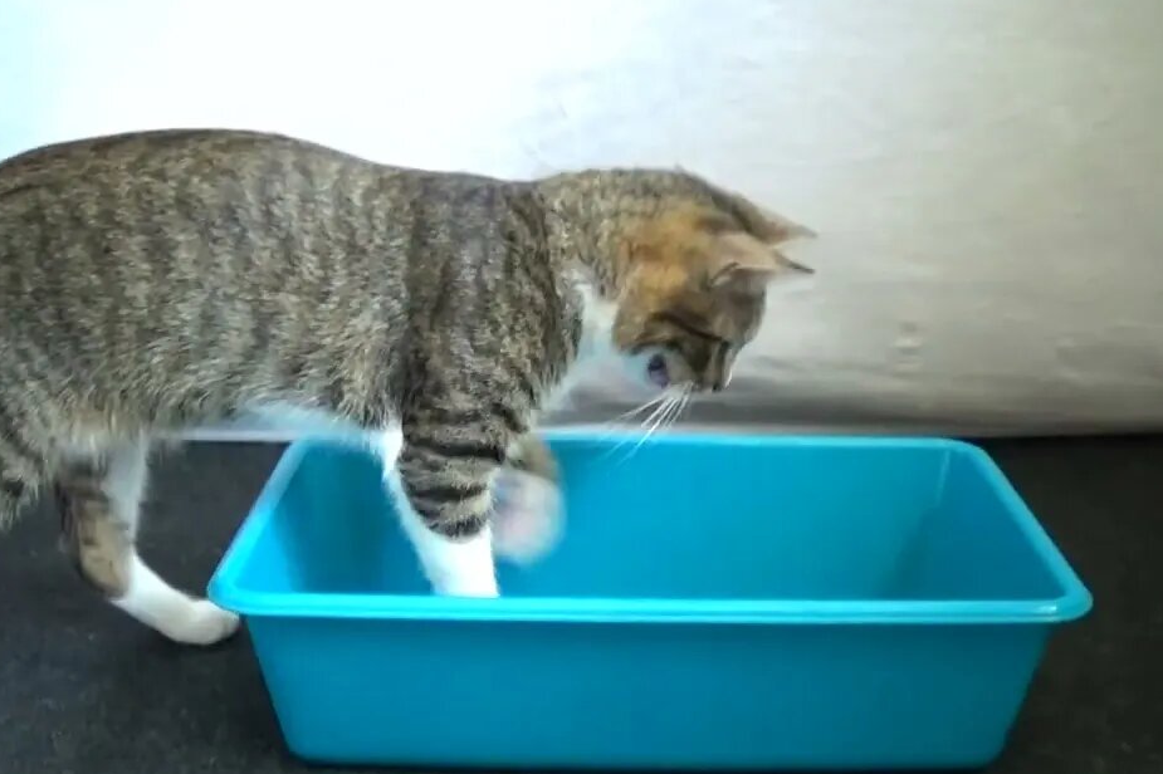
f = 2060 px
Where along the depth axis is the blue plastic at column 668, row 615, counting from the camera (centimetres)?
90.0 cm.
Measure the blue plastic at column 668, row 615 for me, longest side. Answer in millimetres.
400 mm.
